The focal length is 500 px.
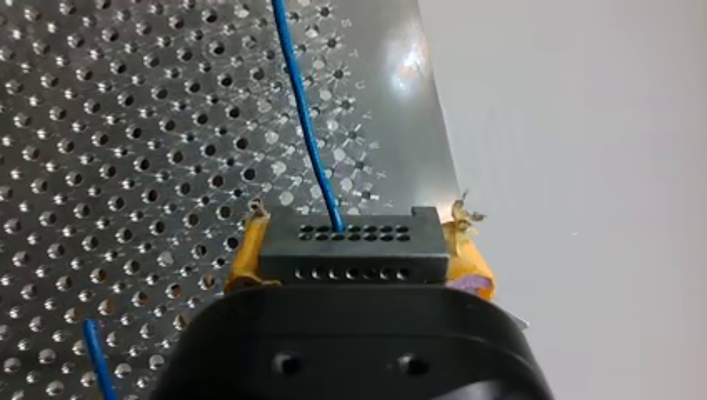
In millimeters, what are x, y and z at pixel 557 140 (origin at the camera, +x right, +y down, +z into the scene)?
(142, -44, 345)

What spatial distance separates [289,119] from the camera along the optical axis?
31.7 cm

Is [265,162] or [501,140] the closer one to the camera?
[265,162]

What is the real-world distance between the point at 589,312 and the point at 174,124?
309mm

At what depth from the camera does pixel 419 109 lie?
32.7 cm

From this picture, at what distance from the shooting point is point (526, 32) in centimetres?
34.0

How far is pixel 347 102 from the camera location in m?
0.322

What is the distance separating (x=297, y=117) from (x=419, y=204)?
0.097m

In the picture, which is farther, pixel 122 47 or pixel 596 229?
pixel 596 229

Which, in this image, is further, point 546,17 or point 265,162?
point 546,17

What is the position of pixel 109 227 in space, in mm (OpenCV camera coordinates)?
(-147, 13, 303)

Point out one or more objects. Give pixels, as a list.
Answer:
- blue cable [304,117]
- black connector [350,250]

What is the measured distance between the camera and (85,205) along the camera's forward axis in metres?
0.304

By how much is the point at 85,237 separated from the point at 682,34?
1.388 ft

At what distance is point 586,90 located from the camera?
0.347 m

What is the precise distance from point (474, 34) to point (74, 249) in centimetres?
28.8

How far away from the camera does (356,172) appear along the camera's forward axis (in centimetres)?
32.3

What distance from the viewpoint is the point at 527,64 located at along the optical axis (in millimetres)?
340
